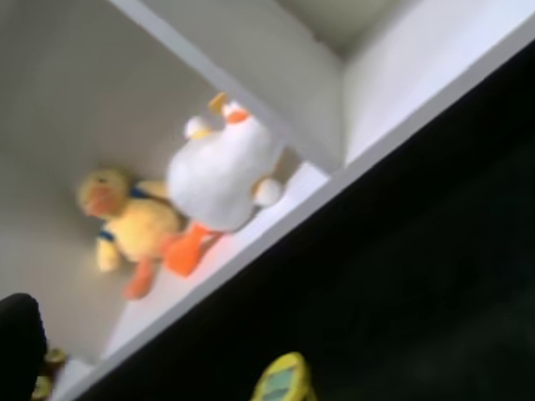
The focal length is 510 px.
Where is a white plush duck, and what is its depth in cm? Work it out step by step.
Position in the image: (219, 181)
Opposite edges: (178, 152), (243, 224)
Span in pixels = sqrt((243 - 178)^2 + (224 - 152)^2) = 97 px
Physical span ≈ 7.4 cm
Distance = focal length * physical span / span in pixels = 510 * 7.4 / 97 = 38.9 cm
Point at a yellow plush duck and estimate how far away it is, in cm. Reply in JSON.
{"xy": [141, 227], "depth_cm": 49.9}
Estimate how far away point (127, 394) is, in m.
0.62
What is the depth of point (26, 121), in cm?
52.2
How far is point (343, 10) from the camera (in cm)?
47.1
